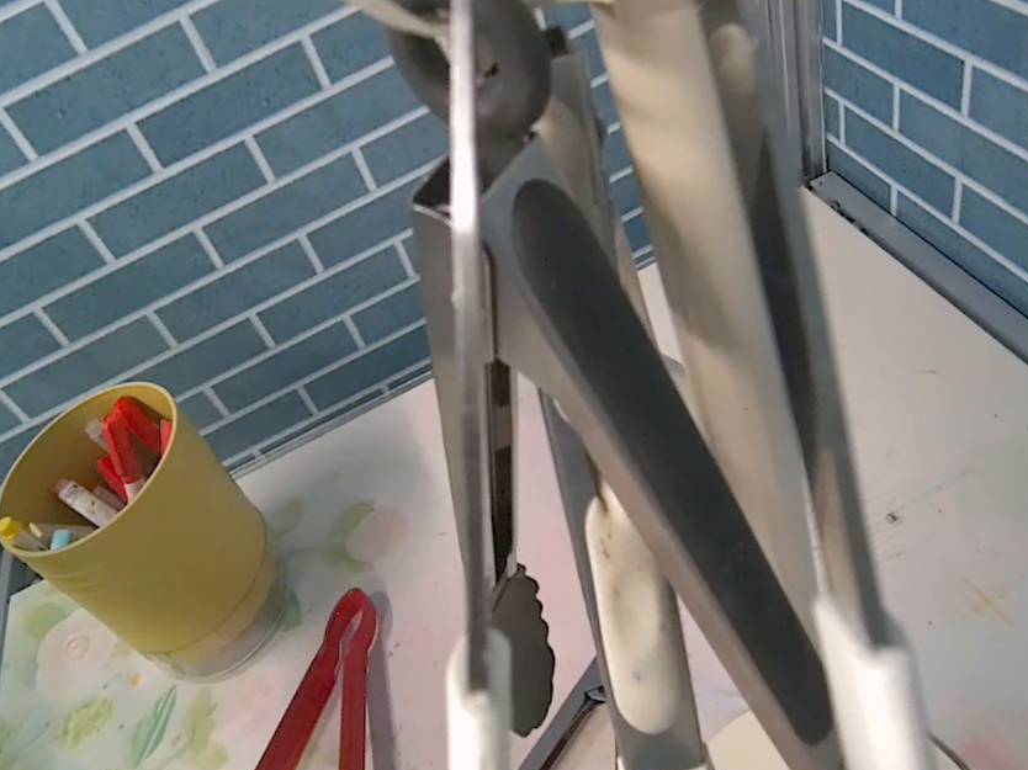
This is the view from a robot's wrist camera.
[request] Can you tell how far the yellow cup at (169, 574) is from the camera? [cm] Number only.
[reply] 48.2
